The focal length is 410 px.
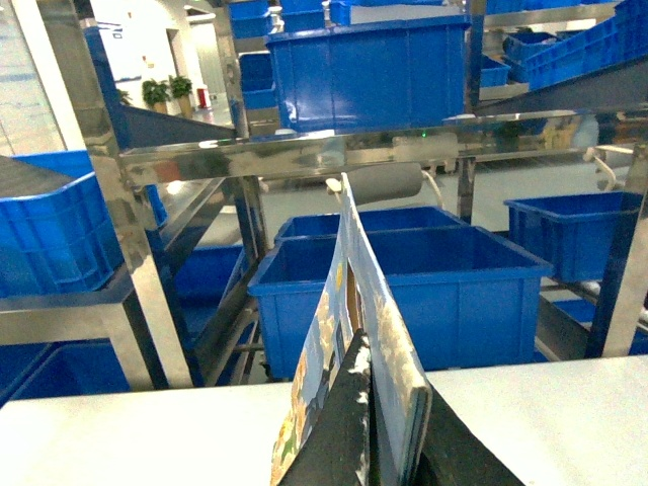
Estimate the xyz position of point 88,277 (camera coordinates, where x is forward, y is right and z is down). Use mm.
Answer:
(614, -374, 36)

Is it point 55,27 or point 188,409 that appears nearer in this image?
point 55,27

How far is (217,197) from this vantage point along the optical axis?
3.268ft

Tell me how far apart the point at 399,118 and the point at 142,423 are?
2.051 ft

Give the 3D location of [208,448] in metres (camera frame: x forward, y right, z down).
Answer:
(0.520, -0.164, 0.248)

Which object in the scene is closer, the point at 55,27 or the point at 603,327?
the point at 55,27

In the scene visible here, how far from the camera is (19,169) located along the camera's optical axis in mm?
767

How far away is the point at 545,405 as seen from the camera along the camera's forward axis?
1.758 feet

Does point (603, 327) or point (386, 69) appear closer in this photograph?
point (603, 327)

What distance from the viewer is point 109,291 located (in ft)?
1.947

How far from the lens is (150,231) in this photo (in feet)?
1.702

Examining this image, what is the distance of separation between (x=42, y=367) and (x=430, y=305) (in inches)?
36.84

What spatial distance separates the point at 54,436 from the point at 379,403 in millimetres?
653

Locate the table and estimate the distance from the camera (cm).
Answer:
(132, 435), 54.3 cm

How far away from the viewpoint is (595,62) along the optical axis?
0.782m

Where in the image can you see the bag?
(354,273)

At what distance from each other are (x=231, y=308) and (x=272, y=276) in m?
0.245

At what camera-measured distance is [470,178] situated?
116.2 centimetres

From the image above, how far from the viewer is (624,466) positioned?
0.458m
